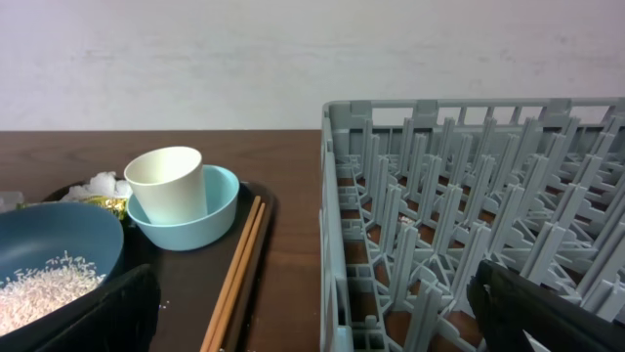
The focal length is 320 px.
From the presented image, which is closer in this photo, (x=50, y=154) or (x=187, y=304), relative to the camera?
(x=187, y=304)

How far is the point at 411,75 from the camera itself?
1.841 feet

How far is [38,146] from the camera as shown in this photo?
23.04 inches

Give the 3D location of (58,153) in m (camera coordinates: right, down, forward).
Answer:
(-0.448, -0.038, 0.559)

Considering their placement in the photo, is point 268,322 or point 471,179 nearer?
point 268,322

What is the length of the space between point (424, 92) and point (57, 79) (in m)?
0.691

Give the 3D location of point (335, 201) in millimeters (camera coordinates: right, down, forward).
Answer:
(20, 21, 244)

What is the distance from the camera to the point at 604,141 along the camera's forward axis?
0.401 metres

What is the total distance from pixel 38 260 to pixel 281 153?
34.0cm

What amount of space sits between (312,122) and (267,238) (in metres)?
0.315

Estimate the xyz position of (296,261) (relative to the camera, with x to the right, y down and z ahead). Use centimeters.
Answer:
(-1.4, 9.0, 32.7)

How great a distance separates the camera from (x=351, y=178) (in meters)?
0.450

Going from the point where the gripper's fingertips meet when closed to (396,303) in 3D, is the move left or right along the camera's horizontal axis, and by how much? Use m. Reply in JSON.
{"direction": "right", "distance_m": 0.073}

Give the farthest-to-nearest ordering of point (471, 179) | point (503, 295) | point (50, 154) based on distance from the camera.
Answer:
point (50, 154) > point (471, 179) > point (503, 295)

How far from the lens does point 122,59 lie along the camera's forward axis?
22.54 inches

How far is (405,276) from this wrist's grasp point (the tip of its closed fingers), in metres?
0.180

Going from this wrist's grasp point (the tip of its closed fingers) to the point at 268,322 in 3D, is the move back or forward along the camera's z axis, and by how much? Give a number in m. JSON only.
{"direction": "forward", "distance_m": 0.173}

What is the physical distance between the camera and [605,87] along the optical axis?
551 millimetres

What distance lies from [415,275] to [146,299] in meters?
0.246

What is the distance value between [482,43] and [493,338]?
1.880ft

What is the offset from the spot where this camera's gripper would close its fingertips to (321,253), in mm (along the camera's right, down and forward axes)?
(13, 47, 234)

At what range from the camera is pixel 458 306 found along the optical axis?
260 mm

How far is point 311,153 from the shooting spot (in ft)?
1.758

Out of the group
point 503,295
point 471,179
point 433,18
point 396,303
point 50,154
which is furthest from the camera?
point 50,154

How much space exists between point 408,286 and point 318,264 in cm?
9.0

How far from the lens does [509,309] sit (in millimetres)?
74

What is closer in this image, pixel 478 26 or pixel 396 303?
pixel 396 303
